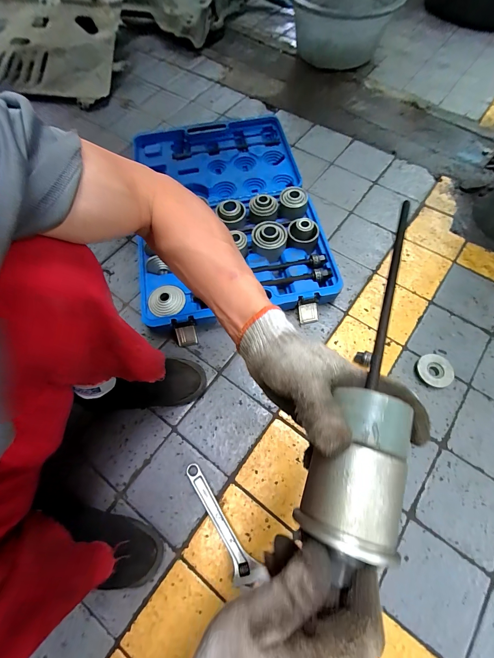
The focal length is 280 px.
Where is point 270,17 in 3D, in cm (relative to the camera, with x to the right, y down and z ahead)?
(10.1, -133.6, 126.9)

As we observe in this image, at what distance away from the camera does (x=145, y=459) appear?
21.99 inches

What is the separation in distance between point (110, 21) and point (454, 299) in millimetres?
1661

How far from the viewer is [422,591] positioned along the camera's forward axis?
446 millimetres

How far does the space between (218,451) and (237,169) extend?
821 mm

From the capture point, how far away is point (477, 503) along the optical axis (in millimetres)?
500

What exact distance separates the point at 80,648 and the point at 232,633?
0.514 metres

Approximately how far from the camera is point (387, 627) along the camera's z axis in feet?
1.409

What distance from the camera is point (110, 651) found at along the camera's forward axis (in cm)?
43.4

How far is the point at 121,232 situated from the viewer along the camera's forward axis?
0.281 meters

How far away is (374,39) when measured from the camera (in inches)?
43.17

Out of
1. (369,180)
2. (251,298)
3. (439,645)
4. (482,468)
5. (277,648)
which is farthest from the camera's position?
(369,180)

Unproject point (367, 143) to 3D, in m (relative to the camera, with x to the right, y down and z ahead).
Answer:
(0.409, -0.622, 0.968)

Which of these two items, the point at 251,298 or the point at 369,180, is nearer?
the point at 251,298

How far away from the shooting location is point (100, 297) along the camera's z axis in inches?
11.23

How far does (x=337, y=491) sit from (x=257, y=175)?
0.889m

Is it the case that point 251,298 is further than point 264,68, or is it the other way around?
point 264,68

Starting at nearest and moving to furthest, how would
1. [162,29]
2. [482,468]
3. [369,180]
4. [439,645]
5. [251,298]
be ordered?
[251,298], [439,645], [482,468], [369,180], [162,29]

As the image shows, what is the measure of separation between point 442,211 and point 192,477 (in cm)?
96.8

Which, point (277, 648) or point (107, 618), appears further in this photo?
point (107, 618)

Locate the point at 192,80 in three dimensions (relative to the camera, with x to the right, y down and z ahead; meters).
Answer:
(-0.223, -1.006, 1.192)

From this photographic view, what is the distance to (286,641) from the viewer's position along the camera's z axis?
16.0cm

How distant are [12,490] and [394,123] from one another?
138.5 cm
